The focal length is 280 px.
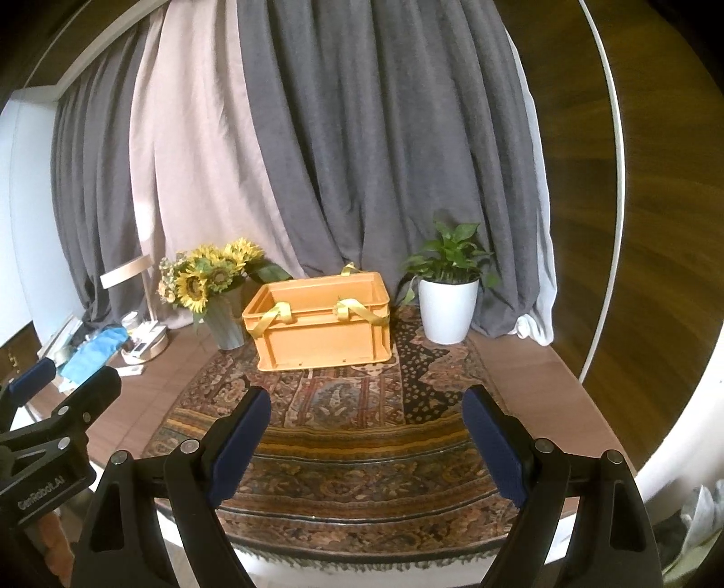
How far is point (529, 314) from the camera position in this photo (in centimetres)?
60.7

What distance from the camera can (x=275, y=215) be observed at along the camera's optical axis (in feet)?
2.441

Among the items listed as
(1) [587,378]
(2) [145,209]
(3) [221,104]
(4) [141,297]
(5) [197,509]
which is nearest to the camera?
(5) [197,509]

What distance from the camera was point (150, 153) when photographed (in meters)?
0.554

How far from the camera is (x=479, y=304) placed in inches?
26.09

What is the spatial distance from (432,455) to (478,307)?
16.42 inches

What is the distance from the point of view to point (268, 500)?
30.2cm

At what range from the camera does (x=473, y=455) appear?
35.0 cm

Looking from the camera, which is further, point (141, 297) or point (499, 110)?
point (141, 297)

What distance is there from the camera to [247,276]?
0.662 metres

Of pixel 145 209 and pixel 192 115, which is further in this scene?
pixel 145 209

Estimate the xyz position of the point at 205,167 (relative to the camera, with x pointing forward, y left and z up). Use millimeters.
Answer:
(611, 454, 408)

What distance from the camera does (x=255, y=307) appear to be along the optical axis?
0.570 metres

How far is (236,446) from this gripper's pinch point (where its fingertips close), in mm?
69

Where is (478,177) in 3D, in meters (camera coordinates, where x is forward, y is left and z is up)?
(0.534, -0.252, 0.301)

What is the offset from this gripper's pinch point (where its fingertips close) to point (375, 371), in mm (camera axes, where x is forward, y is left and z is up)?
(434, -18, -85)

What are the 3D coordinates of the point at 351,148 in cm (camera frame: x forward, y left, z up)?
(61.7, 3.8, 41.2)

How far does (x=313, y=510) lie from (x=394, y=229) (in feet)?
1.983

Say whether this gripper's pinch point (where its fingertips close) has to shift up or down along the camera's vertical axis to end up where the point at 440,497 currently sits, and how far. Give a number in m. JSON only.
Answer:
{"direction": "down", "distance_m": 0.206}

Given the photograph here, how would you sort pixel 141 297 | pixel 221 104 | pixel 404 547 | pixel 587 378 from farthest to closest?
pixel 141 297 > pixel 221 104 > pixel 587 378 > pixel 404 547

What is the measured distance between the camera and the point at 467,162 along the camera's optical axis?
1.725 ft

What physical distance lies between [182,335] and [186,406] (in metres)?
0.385

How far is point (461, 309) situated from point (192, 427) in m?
0.603

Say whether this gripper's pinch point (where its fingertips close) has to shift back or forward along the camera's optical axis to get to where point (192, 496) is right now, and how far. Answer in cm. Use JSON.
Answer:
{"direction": "back", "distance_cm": 8.1}

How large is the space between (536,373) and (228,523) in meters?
0.611

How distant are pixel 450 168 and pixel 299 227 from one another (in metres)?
0.407

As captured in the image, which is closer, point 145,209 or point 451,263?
point 451,263
